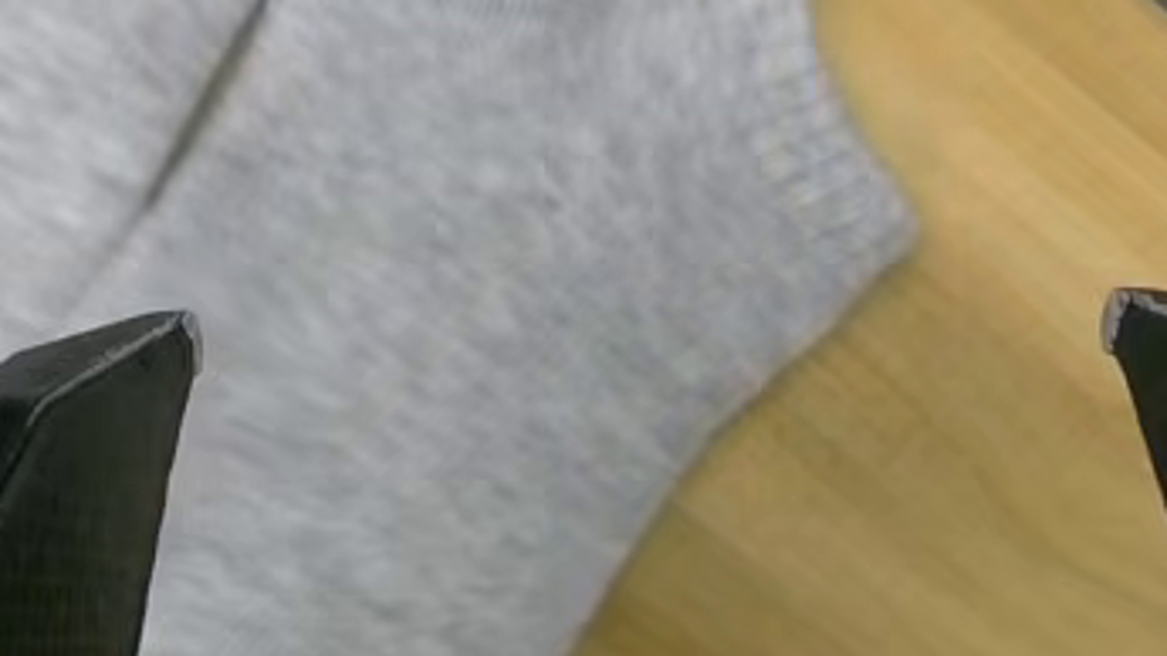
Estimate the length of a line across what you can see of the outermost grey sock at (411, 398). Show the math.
Physical size ≈ 7.9 cm
Opposite edges: (160, 204), (623, 562)
Size in the image = √((623 − 160)² + (562 − 204)²) = 585 px
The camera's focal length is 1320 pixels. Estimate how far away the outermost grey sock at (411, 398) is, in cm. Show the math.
Depth = focal length × physical size ÷ size in the image = 1320 × 7.9 ÷ 585 = 17.8 cm
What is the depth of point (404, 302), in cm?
17.6
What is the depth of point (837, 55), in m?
0.187
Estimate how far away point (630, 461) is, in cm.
18.2
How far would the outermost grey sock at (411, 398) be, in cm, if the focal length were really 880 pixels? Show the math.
Depth = focal length × physical size ÷ size in the image = 880 × 7.9 ÷ 585 = 11.9 cm
